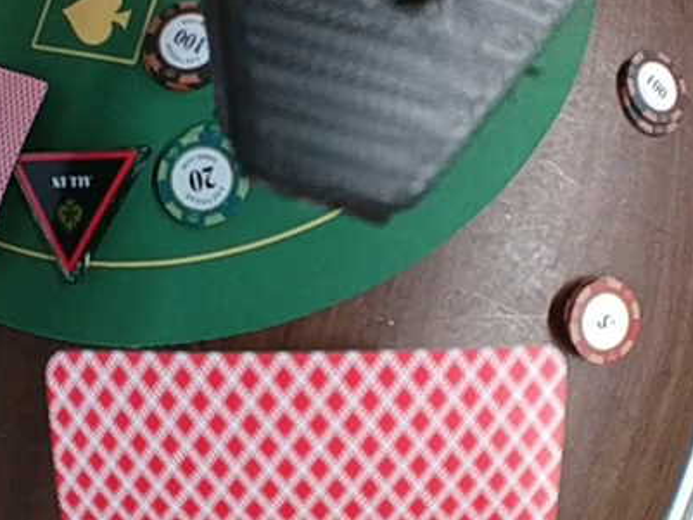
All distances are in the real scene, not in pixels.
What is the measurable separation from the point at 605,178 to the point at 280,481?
25.6cm

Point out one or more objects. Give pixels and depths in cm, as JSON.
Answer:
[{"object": "red-black triangle marker", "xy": [78, 202], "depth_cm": 23.0}, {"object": "deck", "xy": [310, 493], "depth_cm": 6.5}, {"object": "striped green chip", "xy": [201, 180], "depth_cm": 23.8}]

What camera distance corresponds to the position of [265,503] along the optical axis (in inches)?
2.54

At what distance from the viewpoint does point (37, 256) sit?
9.37 inches

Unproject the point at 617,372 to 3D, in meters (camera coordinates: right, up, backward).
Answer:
(0.139, -0.056, -0.271)

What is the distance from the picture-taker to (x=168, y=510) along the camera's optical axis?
0.064m

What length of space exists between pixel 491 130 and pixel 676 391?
0.171 metres

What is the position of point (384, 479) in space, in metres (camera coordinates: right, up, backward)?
(0.005, -0.026, -0.065)

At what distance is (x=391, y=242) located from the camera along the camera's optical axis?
0.840ft

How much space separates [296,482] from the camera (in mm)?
65

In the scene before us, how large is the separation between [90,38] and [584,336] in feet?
0.882

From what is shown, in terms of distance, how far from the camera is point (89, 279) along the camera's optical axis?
241 millimetres

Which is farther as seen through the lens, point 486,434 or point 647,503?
point 647,503

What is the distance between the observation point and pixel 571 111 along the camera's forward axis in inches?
10.57

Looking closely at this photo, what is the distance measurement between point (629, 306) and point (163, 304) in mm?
217

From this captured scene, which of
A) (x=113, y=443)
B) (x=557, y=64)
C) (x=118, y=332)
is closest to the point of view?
(x=113, y=443)

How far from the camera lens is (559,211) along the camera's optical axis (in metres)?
0.267

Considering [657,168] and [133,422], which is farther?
[657,168]
